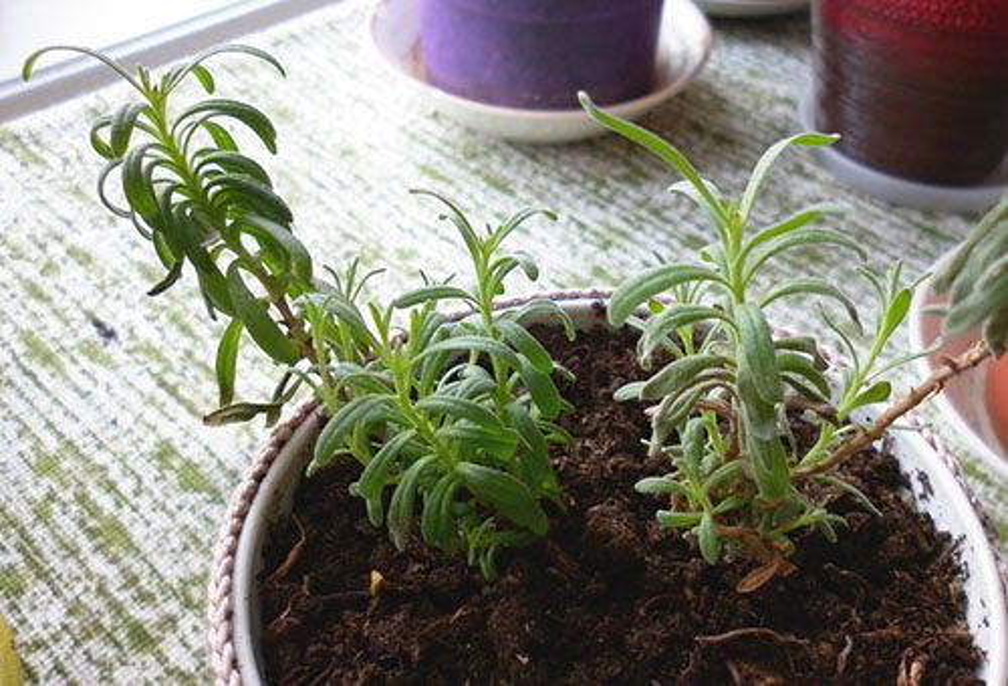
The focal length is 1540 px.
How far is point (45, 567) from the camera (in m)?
0.422
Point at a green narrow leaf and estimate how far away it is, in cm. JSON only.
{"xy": [656, 150], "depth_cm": 31.2}
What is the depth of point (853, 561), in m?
0.361
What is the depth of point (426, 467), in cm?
33.3
